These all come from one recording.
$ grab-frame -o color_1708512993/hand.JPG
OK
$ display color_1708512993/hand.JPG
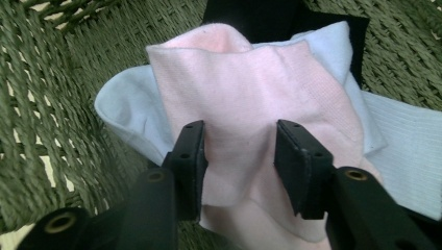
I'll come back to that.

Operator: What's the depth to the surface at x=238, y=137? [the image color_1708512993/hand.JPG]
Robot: 100 millimetres.
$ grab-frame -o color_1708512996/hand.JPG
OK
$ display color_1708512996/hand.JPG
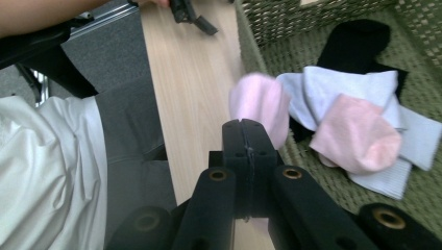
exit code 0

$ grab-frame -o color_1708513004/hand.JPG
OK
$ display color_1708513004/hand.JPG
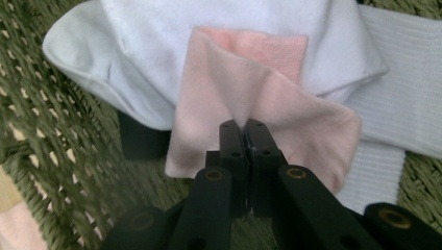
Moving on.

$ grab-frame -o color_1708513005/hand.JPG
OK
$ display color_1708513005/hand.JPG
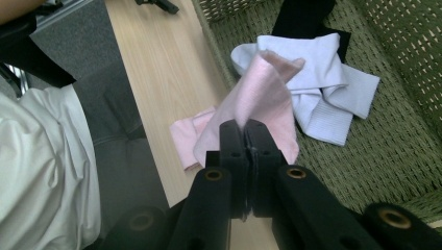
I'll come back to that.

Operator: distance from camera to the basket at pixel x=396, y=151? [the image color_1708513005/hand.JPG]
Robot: 324 millimetres.
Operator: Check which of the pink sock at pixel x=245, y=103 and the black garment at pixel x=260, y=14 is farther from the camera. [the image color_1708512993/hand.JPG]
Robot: The black garment.
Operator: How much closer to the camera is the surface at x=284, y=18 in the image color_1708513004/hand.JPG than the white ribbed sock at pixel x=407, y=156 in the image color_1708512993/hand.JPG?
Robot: 33 millimetres.
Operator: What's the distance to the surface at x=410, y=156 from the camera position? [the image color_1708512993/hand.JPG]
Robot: 141 millimetres.
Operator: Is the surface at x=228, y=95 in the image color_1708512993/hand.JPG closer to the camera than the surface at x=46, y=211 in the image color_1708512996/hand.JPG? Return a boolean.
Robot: True
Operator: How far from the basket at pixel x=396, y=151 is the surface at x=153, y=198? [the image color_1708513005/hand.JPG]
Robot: 429 millimetres.
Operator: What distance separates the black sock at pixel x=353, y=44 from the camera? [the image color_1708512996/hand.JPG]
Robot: 339 millimetres.
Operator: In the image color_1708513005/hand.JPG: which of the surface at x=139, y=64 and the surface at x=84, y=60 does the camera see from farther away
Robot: The surface at x=84, y=60.
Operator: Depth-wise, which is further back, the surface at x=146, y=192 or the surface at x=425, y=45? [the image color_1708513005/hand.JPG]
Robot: The surface at x=146, y=192.
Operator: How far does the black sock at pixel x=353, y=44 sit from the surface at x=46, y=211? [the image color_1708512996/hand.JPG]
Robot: 531 millimetres.
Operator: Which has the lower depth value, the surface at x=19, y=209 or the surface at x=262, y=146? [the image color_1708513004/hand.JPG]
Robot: The surface at x=262, y=146.
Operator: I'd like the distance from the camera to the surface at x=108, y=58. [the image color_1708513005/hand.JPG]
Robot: 1210 millimetres.
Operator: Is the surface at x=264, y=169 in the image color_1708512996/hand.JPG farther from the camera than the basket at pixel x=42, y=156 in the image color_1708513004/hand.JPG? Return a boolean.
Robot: False
